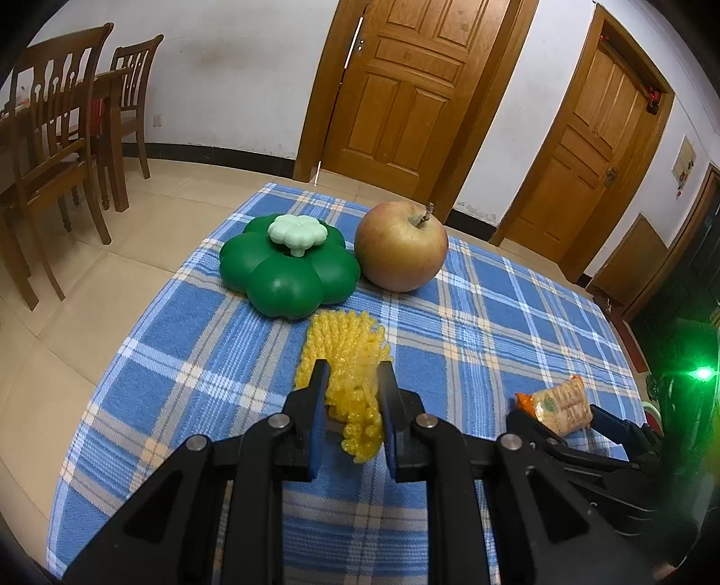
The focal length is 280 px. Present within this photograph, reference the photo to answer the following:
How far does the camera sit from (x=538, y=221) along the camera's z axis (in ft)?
5.696

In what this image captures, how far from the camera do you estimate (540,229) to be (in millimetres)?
1781

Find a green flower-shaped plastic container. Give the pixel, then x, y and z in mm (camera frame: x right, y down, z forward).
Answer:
[288,275], at (-40, -13, 158)

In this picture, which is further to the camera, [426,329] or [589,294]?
[589,294]

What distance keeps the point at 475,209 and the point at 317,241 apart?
1.688 meters

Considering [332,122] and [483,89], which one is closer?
[483,89]

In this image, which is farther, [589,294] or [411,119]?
[589,294]

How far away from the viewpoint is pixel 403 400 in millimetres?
86

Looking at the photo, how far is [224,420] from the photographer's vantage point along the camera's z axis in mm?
113

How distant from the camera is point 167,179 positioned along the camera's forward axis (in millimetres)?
1268

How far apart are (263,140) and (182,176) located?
1.804ft

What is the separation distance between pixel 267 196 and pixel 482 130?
4.869ft

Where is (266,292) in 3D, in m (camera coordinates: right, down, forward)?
(-0.052, -0.003, 0.152)

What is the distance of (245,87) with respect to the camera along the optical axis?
1147mm

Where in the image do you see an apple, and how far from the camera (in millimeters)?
(401,245), 176 millimeters

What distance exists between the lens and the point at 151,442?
0.295 ft

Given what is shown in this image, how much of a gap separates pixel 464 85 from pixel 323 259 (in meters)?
1.737

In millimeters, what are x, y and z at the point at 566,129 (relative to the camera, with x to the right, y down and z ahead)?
(1399, -1122, 1182)

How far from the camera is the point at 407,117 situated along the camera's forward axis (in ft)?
4.702
